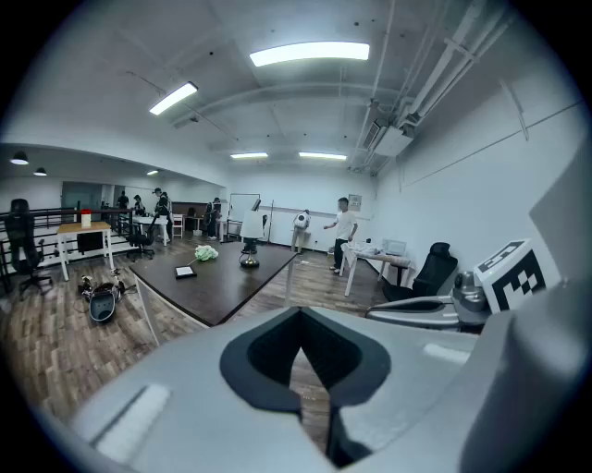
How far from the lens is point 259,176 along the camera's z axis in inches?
184.27

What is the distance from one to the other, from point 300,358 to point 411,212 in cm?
275.8

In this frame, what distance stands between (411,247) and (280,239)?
378.0cm

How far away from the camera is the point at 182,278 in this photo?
0.574 metres

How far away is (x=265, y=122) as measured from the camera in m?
2.718

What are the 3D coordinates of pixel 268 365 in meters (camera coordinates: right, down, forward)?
(-0.017, 0.076, 0.065)

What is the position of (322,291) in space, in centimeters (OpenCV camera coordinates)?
(39.5, 85.5, 212.4)

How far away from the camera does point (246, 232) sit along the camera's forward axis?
32.88 inches

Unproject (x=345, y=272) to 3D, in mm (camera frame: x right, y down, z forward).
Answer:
(1118, 800, 3116)

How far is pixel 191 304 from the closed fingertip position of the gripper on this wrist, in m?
0.548

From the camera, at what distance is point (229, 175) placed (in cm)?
485.7

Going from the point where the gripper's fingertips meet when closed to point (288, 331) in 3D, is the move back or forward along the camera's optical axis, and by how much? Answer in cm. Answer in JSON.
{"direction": "back", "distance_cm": 2.5}

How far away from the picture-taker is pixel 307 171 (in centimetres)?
440.9

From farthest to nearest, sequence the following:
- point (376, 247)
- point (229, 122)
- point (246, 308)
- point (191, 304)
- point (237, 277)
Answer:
point (229, 122)
point (376, 247)
point (246, 308)
point (237, 277)
point (191, 304)

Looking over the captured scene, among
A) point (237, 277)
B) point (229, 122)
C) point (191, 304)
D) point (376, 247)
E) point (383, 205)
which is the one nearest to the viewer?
point (191, 304)

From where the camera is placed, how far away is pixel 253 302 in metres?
1.615

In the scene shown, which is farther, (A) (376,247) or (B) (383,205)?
(B) (383,205)

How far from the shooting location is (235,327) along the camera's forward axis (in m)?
0.069

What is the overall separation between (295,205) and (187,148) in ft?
12.453

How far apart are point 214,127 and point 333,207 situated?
4181 mm

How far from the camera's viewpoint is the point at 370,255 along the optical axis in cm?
189.1

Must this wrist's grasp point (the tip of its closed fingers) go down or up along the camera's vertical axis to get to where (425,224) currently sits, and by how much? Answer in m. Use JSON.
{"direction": "up", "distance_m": 0.264}

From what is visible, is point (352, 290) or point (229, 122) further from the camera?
point (229, 122)

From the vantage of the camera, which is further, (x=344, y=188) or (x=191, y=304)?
(x=344, y=188)

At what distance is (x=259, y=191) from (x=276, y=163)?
1.147 m

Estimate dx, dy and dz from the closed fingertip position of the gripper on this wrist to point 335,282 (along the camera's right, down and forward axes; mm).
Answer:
(701, 782, 2402)

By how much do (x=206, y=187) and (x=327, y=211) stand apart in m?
4.581
